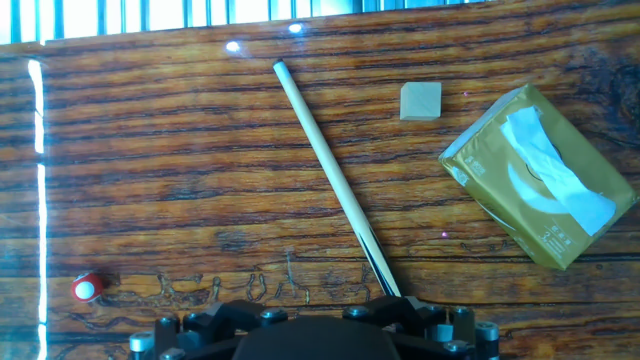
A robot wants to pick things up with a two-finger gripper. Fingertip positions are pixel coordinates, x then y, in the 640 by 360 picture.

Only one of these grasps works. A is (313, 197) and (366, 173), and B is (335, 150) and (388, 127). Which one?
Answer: A

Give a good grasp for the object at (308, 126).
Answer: [[318, 185], [352, 168]]

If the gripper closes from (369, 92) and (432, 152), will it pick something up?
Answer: No

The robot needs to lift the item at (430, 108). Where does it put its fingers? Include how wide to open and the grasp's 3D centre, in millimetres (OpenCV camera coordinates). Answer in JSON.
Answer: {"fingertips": [[389, 103], [445, 104]], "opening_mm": 51, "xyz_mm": [87, -66, 417]}

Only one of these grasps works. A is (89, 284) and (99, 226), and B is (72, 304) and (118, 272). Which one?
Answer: B

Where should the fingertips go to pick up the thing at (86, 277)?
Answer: [[74, 305], [111, 263]]

